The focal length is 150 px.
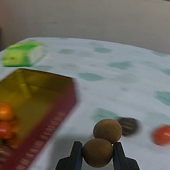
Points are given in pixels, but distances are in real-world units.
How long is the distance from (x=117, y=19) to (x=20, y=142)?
99.9cm

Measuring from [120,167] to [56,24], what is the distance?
1404mm

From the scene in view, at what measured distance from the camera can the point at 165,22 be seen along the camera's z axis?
766 millimetres

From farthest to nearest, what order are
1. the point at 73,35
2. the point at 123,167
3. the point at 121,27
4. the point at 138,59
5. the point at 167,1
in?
the point at 73,35 > the point at 121,27 > the point at 167,1 > the point at 138,59 > the point at 123,167

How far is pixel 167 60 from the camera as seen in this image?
432 millimetres

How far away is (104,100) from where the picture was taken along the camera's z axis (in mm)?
293

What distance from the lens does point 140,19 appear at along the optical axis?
0.864 metres

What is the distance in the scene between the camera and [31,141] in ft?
0.597

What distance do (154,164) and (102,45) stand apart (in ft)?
1.495

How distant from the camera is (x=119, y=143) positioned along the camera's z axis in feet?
0.354

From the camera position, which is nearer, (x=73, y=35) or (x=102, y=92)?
(x=102, y=92)

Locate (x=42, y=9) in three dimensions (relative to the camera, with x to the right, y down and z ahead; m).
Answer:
(-0.426, -0.759, 1.310)

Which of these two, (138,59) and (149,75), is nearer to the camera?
(149,75)

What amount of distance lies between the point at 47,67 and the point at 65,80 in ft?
0.568

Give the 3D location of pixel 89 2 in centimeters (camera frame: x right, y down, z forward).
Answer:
(2.6, -62.6, 101.1)

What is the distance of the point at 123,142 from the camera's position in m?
0.210

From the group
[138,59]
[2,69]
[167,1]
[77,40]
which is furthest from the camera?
[167,1]

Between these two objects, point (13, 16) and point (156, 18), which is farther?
point (13, 16)

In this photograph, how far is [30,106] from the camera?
298 millimetres

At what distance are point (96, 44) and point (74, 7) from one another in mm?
744

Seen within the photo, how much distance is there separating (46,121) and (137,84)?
224mm

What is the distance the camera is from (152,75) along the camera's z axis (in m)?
0.363

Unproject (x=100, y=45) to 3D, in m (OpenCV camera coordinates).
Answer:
(0.056, -0.148, 0.547)
